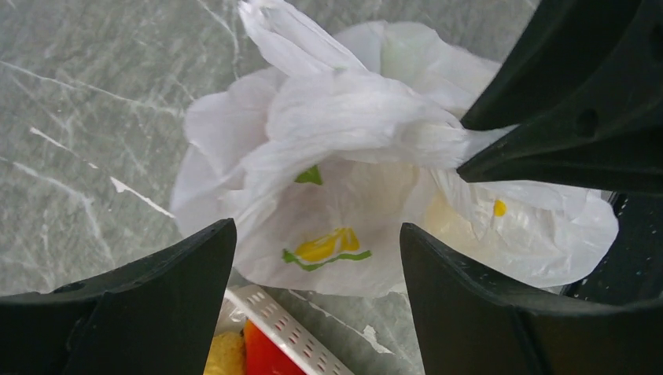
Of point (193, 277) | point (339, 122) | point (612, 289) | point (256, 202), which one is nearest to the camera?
point (193, 277)

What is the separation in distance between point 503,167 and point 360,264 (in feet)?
0.384

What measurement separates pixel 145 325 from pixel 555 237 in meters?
0.234

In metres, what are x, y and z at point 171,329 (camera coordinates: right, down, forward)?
(-0.043, 0.038, 0.090)

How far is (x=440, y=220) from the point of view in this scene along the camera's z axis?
0.751ft

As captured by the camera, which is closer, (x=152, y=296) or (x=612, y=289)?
(x=152, y=296)

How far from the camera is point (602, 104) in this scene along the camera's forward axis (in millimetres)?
93

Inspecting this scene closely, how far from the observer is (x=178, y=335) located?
0.095m

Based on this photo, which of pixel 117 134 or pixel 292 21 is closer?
pixel 292 21

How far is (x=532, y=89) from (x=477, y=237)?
0.117 metres

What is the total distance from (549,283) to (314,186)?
0.586 feet

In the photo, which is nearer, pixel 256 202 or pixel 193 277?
pixel 193 277

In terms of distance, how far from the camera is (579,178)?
0.142 metres

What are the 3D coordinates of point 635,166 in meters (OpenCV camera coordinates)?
(0.105, -0.007, 0.117)

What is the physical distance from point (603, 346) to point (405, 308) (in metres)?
0.283

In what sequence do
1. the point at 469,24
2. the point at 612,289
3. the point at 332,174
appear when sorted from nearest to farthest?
the point at 332,174 < the point at 612,289 < the point at 469,24

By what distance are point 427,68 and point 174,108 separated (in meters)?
0.264

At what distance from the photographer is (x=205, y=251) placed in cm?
11.4

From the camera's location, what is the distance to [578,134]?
10.3cm

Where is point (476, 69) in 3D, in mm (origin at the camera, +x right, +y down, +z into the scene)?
(84, -68, 196)

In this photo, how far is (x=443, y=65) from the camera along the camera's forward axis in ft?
0.671

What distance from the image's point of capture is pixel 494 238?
0.749ft

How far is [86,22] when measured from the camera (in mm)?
372
